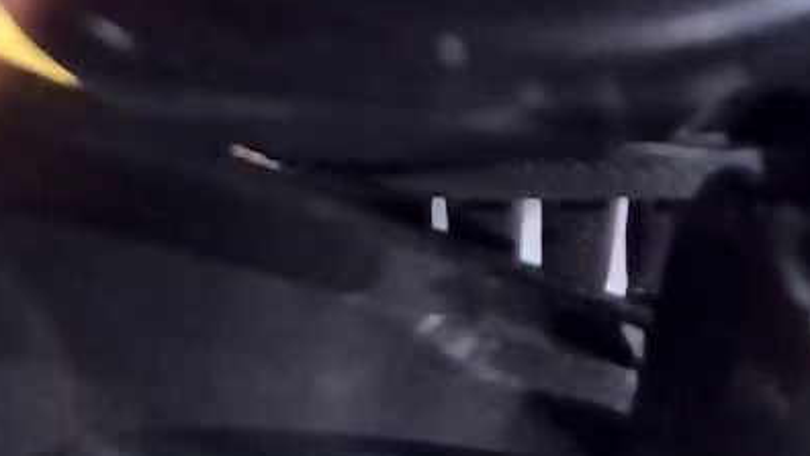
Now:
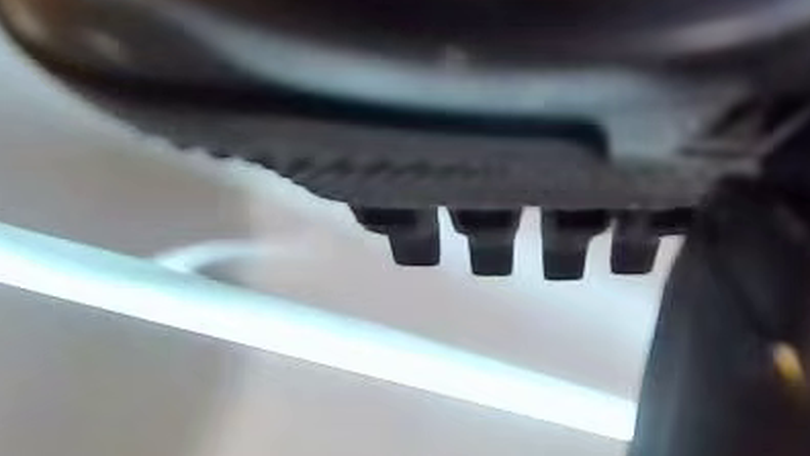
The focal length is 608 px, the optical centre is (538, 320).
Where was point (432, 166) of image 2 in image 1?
on the gripper
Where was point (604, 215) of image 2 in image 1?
on the gripper
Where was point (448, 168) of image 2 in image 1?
on the gripper
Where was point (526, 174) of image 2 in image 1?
on the gripper
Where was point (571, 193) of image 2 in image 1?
on the gripper
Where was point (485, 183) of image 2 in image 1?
on the gripper
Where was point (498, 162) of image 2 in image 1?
on the gripper
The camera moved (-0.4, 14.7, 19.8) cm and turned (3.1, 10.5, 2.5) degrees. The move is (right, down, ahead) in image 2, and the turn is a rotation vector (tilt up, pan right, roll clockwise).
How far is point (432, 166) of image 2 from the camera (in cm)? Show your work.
In image 1: it moves with the camera, so can't triangulate
Depth by eye ≈ 6.8 cm
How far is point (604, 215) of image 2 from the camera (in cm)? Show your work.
In image 1: it moves with the camera, so can't triangulate
Depth by eye ≈ 9.0 cm
